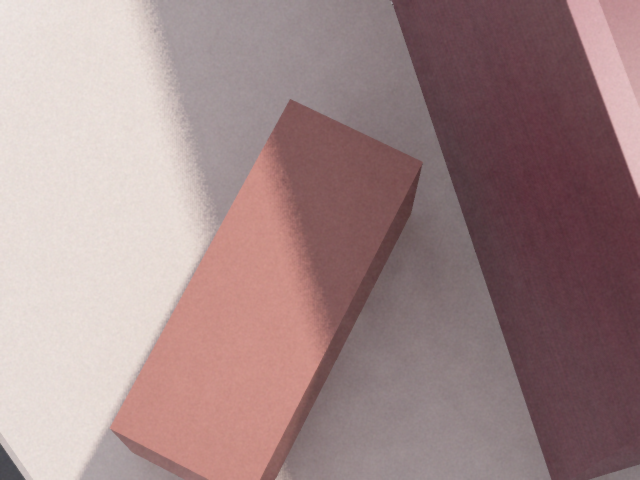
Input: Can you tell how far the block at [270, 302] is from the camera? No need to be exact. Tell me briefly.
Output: I'd say 15 inches.
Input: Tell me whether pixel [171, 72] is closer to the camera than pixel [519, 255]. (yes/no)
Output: no
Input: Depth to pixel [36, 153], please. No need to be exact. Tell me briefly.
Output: Looks like 17 inches.
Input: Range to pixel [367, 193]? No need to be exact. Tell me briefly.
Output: It's about 15 inches away.
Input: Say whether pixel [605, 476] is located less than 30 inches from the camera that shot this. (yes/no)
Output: yes
